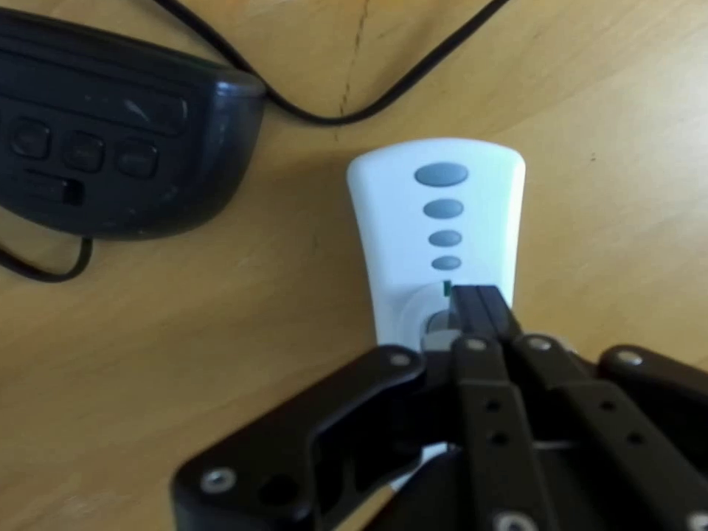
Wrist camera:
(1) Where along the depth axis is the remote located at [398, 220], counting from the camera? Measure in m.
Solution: 0.183 m
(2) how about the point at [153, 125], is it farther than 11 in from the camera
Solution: no
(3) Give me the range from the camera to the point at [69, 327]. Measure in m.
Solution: 0.212 m
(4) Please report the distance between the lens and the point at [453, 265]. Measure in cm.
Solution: 18.2 cm
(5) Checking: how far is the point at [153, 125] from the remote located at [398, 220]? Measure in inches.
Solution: 3.2 in
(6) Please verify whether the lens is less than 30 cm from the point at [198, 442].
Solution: yes
